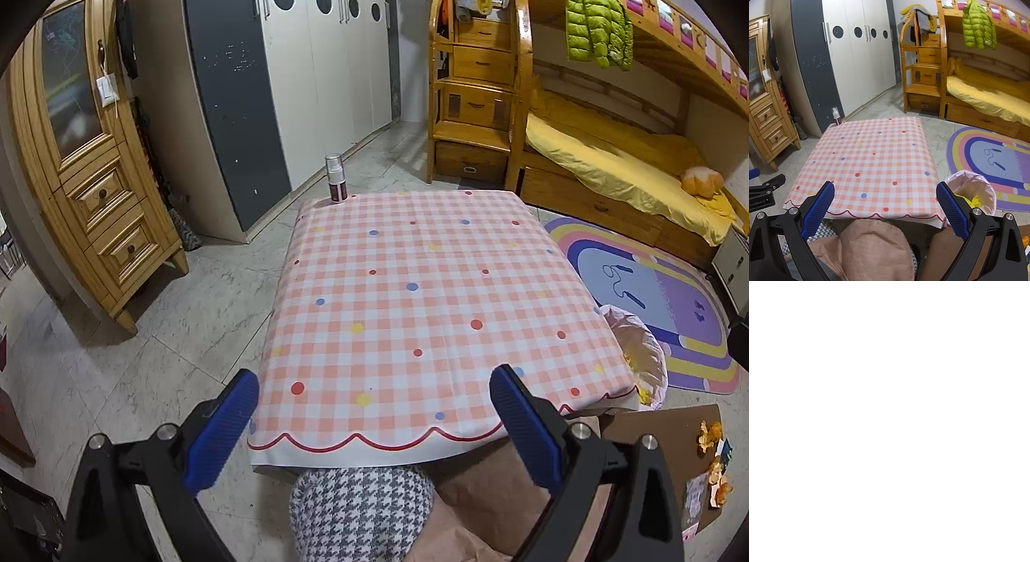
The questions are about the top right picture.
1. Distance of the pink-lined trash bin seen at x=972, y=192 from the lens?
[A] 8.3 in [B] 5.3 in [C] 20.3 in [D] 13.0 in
[C] 20.3 in
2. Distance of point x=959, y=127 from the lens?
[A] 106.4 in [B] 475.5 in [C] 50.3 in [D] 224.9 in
[C] 50.3 in
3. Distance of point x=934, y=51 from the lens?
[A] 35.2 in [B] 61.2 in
[B] 61.2 in
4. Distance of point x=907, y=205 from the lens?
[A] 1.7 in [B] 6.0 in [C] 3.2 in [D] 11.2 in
[D] 11.2 in
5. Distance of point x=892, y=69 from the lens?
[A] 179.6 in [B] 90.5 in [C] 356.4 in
[B] 90.5 in
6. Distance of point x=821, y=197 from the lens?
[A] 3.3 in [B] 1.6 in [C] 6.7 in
[A] 3.3 in
